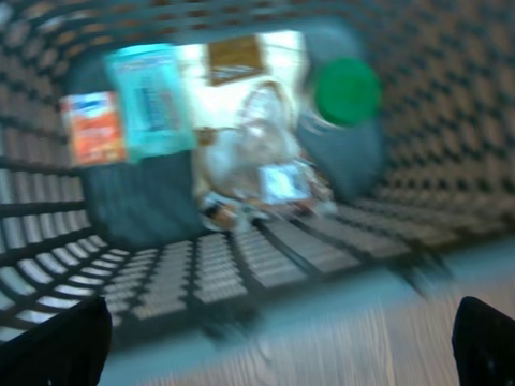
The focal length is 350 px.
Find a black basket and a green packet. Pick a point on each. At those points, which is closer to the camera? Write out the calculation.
Black basket: pixel (475, 164), depth ~ 30.7 cm
Green packet: pixel (140, 64), depth ~ 37.7 cm
Compare the depths: 30.7 < 37.7
Closer to the camera: black basket
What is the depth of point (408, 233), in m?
0.252
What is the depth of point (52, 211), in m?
0.305
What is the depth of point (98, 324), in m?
0.091
